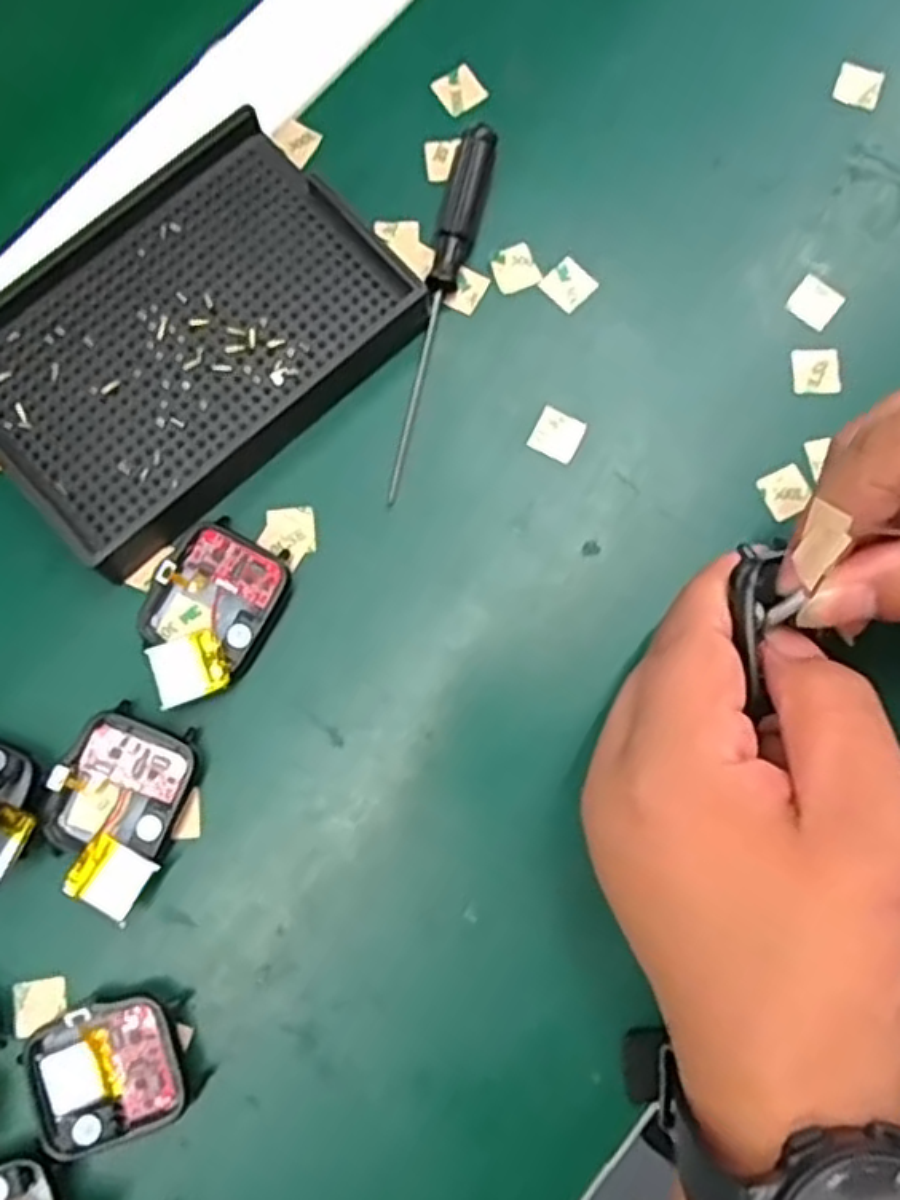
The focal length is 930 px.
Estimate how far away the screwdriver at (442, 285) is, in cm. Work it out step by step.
Edges: (493, 129), (387, 499)
Physical size parallel to the image plane ≈ 12.8 cm
Size in pixels = sqrt((493 - 387)^2 + (499 - 129)^2) = 385 px
Depth = focal length * physical size / size in pixels = 930 * 12.8 / 385 = 30.9 cm
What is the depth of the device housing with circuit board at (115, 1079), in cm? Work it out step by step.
Edges: (30, 1094), (182, 1061)
Physical size parallel to the image plane ≈ 4.5 cm
Size in pixels = sqrt((182 - 30)^2 + (1094 - 1061)^2) = 156 px
Depth = focal length * physical size / size in pixels = 930 * 4.5 / 156 = 26.8 cm
